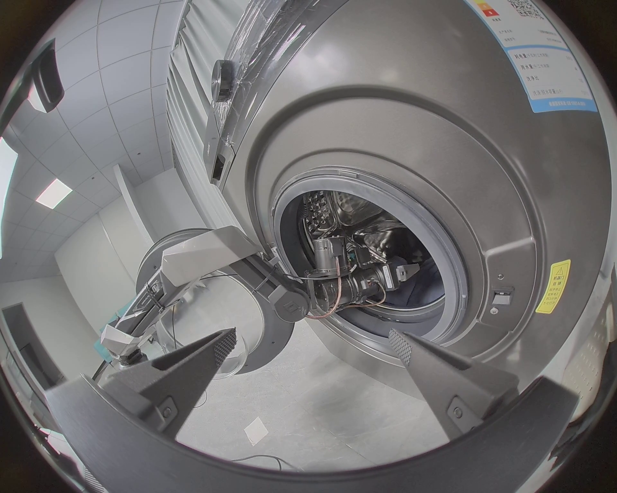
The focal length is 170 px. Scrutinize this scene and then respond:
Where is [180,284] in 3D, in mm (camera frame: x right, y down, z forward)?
(-201, 60, 218)

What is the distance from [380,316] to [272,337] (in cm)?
28.3

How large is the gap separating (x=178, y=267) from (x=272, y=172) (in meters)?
0.200

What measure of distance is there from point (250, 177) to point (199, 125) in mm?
1424

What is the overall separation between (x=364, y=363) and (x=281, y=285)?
37.5 centimetres

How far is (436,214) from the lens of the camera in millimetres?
109

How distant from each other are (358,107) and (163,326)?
0.601 meters

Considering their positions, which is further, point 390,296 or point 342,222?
point 342,222

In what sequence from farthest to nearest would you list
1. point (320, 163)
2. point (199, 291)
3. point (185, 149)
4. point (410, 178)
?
point (185, 149) > point (199, 291) > point (320, 163) > point (410, 178)

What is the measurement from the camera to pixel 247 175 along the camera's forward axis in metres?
0.253

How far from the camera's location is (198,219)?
11.039 ft

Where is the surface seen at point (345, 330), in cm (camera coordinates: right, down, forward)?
(8.6, 19.9, 36.3)

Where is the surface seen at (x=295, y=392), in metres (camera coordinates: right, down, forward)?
(-0.055, 0.571, 0.520)

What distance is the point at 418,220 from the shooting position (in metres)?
0.119

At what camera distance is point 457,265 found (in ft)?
0.363

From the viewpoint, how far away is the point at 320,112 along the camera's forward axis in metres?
0.119

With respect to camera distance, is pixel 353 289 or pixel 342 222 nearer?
pixel 353 289

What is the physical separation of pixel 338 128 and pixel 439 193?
0.312 ft

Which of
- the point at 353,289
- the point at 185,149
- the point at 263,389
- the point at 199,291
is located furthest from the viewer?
the point at 185,149

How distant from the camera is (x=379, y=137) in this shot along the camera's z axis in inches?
4.16

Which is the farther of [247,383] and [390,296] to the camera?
[247,383]

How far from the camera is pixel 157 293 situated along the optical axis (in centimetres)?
21.5

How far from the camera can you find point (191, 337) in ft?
1.216
